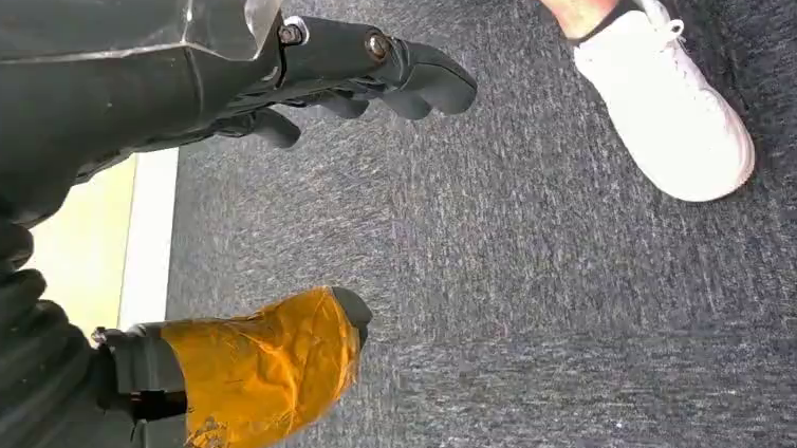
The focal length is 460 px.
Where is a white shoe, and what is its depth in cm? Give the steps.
Location: (677, 122)
Edge pixels: (615, 21), (722, 195)
Apparent size = sqrt((722 - 615)**2 + (195 - 21)**2) = 204 px
Physical size ~ 20.4 cm
Depth = focal length * physical size / apparent size = 460 * 20.4 / 204 = 46.0 cm
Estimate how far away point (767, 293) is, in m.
0.442
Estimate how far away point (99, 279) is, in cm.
132.6
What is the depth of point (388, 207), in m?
0.799
